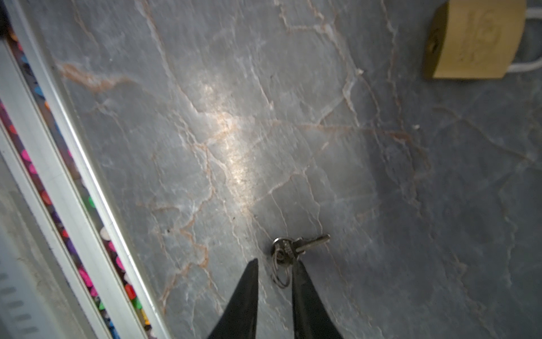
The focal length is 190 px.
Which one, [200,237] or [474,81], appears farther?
[200,237]

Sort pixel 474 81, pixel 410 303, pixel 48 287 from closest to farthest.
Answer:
pixel 474 81 → pixel 410 303 → pixel 48 287

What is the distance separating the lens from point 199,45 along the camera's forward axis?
0.296 ft

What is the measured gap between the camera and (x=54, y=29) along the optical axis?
0.10 m

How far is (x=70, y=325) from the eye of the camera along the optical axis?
13.7 cm

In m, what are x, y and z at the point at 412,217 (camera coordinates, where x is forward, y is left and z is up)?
(0.092, -0.067, -0.025)

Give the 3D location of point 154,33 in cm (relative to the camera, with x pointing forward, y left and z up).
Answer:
(9.2, 5.8, 5.9)

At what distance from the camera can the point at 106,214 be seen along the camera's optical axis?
118 millimetres

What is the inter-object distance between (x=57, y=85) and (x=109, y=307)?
0.14 meters

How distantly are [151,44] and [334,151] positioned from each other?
0.335 feet

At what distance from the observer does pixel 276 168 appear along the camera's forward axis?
0.316 feet

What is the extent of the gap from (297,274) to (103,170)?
0.12 metres

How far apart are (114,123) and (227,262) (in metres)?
0.10

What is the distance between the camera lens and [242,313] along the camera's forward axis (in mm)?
64

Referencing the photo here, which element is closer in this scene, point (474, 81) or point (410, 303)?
point (474, 81)

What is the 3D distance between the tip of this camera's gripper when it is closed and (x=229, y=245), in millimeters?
29

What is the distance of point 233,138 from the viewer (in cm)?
9.6

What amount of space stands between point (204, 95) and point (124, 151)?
0.06 metres

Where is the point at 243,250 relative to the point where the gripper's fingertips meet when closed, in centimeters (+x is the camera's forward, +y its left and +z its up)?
(1.3, 1.6, 0.4)

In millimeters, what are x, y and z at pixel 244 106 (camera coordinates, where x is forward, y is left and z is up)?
(93, 14, 26)

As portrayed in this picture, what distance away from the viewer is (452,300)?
9.7 cm

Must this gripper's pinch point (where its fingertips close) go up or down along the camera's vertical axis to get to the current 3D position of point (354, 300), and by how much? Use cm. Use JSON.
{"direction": "down", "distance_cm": 2.0}

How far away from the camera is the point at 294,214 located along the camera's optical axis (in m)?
0.10

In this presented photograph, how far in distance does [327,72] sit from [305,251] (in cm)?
8.5

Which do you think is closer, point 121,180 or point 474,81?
point 474,81

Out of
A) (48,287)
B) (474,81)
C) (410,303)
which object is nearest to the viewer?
(474,81)

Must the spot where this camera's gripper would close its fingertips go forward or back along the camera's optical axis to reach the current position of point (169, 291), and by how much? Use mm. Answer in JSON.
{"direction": "forward", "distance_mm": 26}
